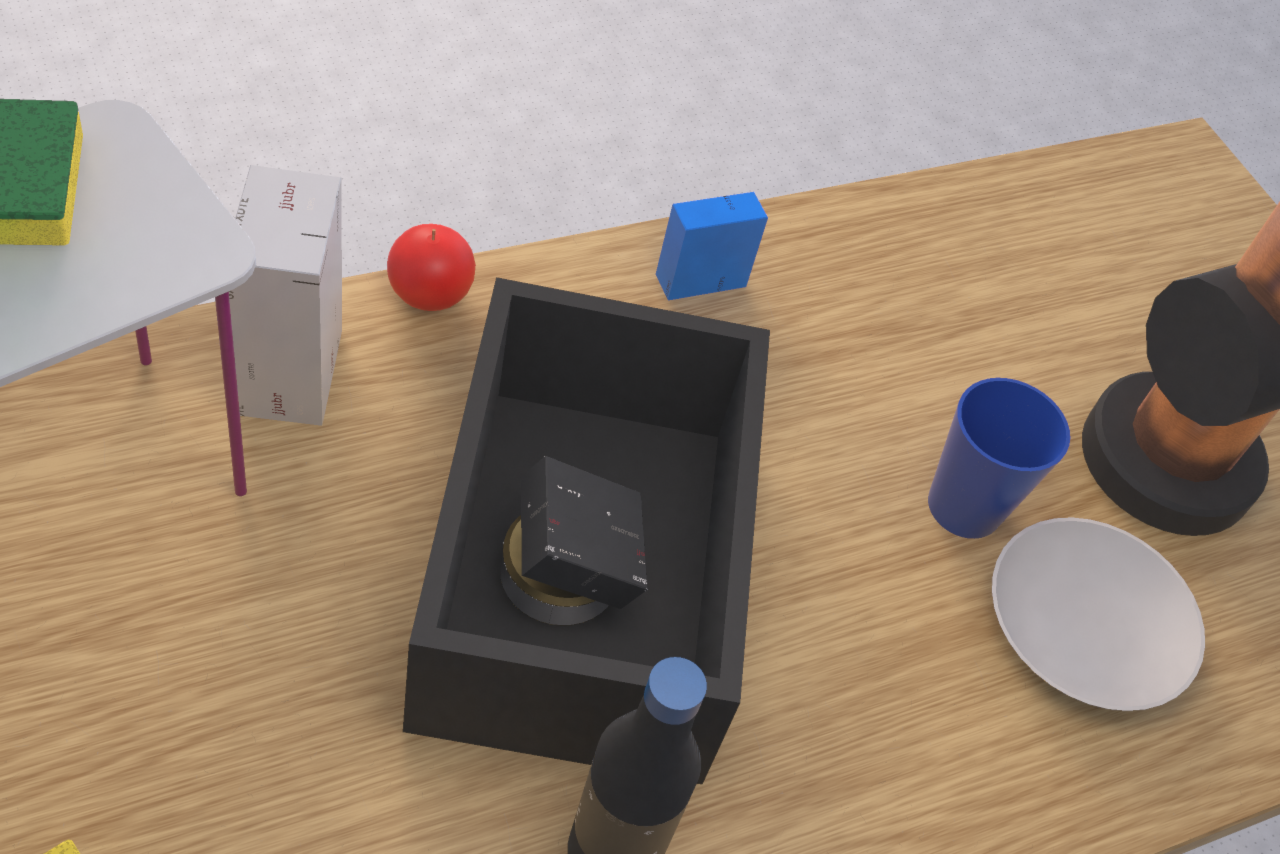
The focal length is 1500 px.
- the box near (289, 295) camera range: 99.7 cm.
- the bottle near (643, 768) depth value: 80.8 cm.
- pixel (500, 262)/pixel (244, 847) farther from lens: Pixel (500, 262).
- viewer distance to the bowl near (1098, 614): 111.4 cm.
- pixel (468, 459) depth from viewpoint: 96.7 cm.
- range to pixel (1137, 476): 116.0 cm.
